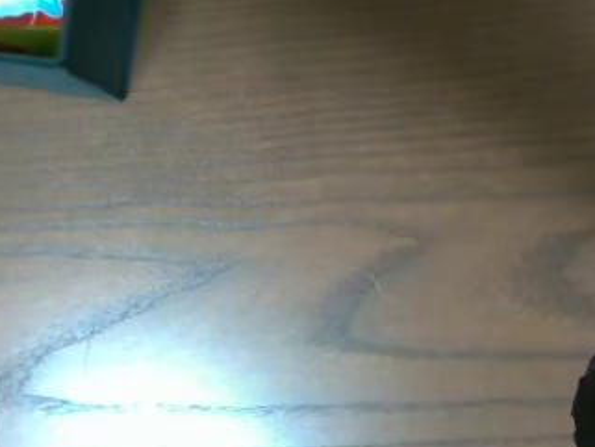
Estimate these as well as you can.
the spot at pixel (523, 403) distance from lens ... 274 millimetres
camera range to the spot at pixel (280, 62) ... 255 millimetres
Euclidean distance the spot at pixel (506, 238) to the spot at pixel (505, 240) ... 1 millimetre
straight-line distance the spot at pixel (527, 433) to the spot at pixel (577, 93) ... 152 millimetres
Euclidean the spot at pixel (280, 62)–the spot at pixel (393, 0) ... 56 millimetres
depth at the spot at pixel (506, 238) ... 268 millimetres
the spot at pixel (577, 93) depth ... 266 millimetres
